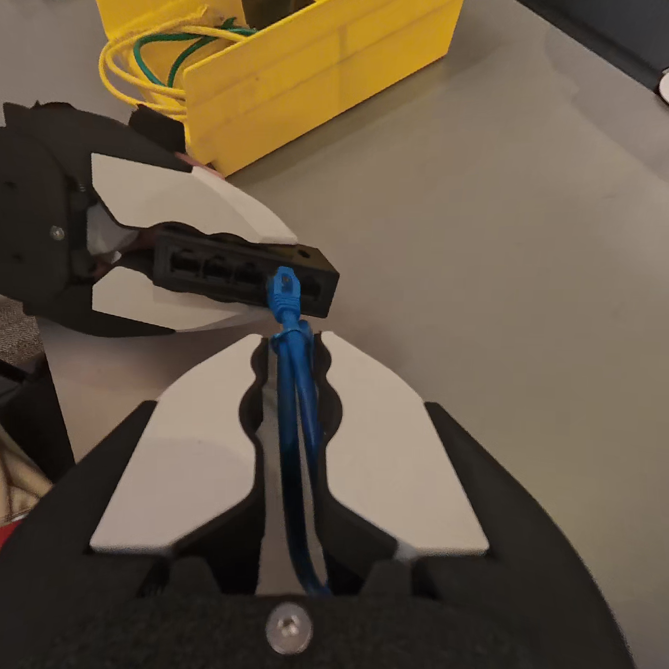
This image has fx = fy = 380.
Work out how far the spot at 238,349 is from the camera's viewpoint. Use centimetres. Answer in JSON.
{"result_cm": 11.2}
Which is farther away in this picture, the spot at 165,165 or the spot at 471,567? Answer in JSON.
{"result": "spot at 165,165"}
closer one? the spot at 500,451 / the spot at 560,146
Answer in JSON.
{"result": "spot at 500,451"}
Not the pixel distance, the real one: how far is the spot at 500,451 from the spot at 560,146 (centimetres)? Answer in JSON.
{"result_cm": 27.9}
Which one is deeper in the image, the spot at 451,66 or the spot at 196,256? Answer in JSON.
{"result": "spot at 451,66"}
